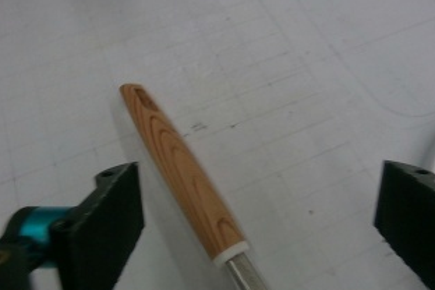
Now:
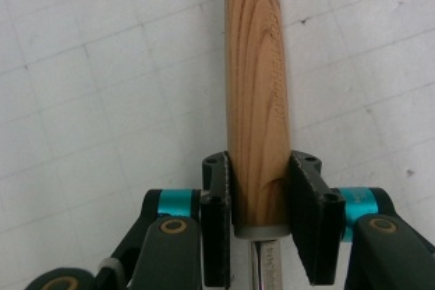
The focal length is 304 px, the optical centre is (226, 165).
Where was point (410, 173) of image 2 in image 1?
[311, 212]
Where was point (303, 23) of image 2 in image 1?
[232, 127]
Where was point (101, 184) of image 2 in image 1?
hidden
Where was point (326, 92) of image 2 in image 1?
[251, 166]
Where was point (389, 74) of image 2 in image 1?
[289, 152]
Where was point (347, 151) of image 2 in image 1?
[268, 201]
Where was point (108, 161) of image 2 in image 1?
hidden
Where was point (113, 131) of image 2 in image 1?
hidden
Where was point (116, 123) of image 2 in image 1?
hidden
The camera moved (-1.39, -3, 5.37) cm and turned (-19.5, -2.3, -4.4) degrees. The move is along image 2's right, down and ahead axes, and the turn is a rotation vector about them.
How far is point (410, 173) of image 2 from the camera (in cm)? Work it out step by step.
Match in image 1: (311, 212)
Lens distortion: small
Corrected for the turn = (311, 212) rotated by (19.5, 2.3, 4.4) degrees = (325, 115)
Disparity in x = 325 − 410 = -85 px
Pixels from centre = 325 − 226 = 99 px
Depth = (focal length × move right − pixels from centre × move ahead) / disparity = (304 × (-1.39) − 99 × 5.37) / (-85) = (-422.56 − 531.63) / (-85) = -954.19 / (-85) = 11.2 cm
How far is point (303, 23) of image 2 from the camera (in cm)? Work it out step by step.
Match in image 1: (232, 127)
Lens distortion: small
Corrected for the turn = (232, 127) rotated by (19.5, 2.3, 4.4) degrees = (253, 14)
Disparity in x = 253 − 303 = -50 px
Pixels from centre = 253 − 226 = 27 px
Depth = (focal length × move right − pixels from centre × move ahead) / disparity = (304 × (-1.39) − 27 × 5.37) / (-50) = (-422.56 − 144.99) / (-50) = -567.55 / (-50) = 11.4 cm
